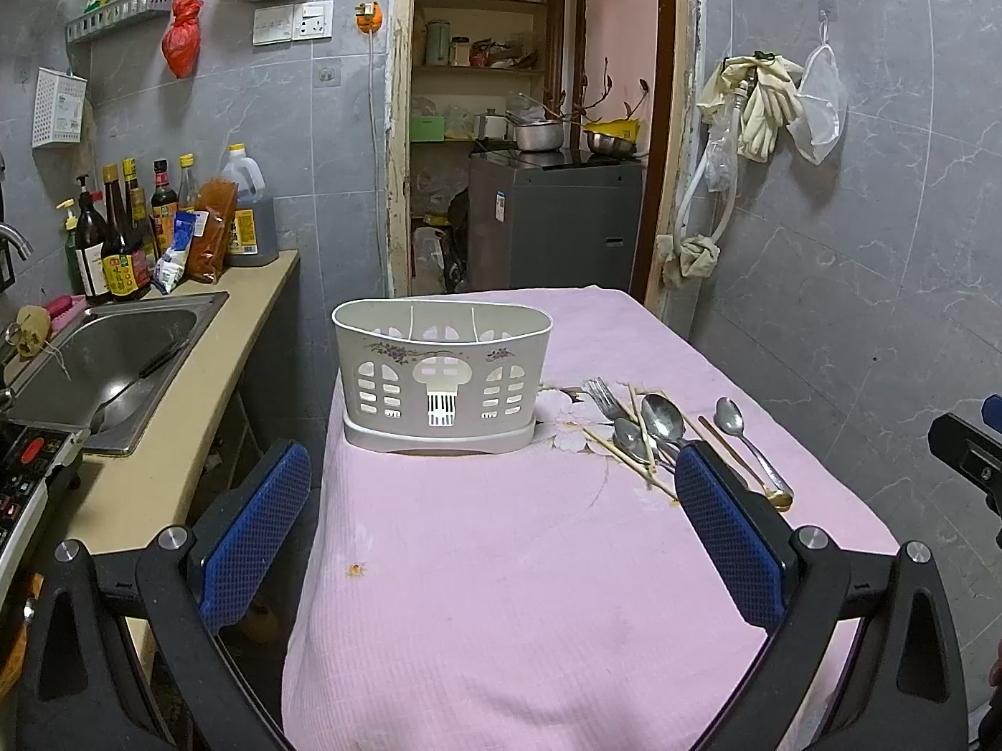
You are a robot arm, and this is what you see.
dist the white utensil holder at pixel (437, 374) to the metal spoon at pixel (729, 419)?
Around 31.2 cm.
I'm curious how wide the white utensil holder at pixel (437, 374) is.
Around 17.4 cm.
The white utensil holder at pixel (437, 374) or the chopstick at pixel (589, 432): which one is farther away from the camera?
The chopstick.
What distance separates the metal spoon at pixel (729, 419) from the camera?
Around 41.9 cm.
